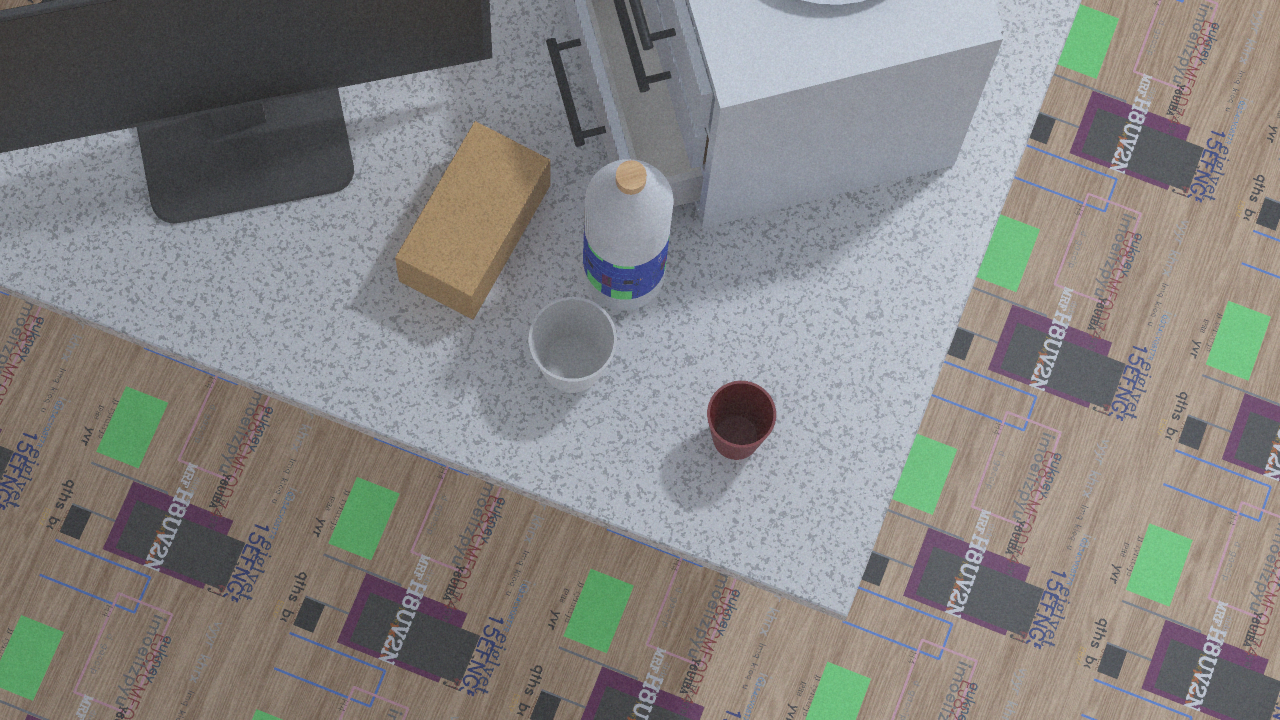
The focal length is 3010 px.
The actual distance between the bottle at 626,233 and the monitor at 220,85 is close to 0.46 meters.
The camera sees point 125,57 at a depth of 2.96 meters.
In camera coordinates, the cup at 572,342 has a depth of 3.19 meters.
